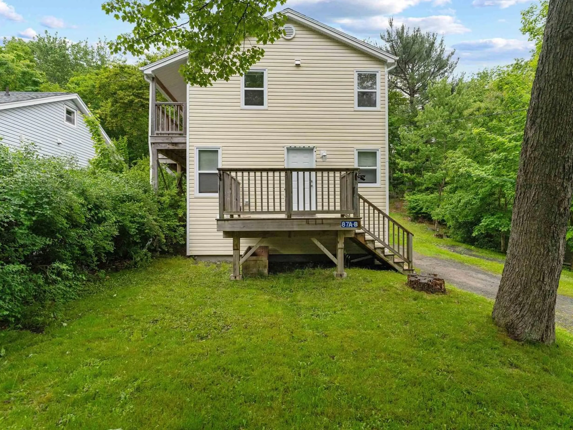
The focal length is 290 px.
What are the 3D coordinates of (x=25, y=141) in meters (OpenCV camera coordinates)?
(-9.09, -2.58, 10.13)

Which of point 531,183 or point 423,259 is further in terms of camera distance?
point 423,259

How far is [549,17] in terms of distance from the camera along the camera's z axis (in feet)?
11.2

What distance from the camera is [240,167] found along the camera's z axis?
8146 mm

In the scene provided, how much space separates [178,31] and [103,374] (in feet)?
15.2

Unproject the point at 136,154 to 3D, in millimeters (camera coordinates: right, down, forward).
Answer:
(-10226, -4155, 19803)

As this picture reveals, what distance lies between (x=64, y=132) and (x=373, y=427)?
15.4 meters

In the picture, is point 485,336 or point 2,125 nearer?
point 485,336

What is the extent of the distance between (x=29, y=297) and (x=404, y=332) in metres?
5.21

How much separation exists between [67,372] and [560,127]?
6040 mm

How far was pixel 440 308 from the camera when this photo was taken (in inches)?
190

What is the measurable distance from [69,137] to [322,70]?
11.6 meters

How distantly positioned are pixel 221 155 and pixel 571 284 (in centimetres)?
1033

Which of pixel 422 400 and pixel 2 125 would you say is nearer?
pixel 422 400

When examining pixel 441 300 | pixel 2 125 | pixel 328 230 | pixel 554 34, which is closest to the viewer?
pixel 554 34

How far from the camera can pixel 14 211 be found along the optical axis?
390 centimetres

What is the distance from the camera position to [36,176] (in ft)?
14.7

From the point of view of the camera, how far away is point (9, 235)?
3.93m

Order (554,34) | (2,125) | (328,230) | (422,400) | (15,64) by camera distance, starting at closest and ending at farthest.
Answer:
(422,400) → (554,34) → (328,230) → (2,125) → (15,64)

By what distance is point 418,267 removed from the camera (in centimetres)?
860

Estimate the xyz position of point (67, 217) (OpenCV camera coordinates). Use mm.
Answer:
(-3791, 33, 5051)

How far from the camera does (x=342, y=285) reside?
5.99 m

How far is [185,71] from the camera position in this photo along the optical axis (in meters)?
4.86
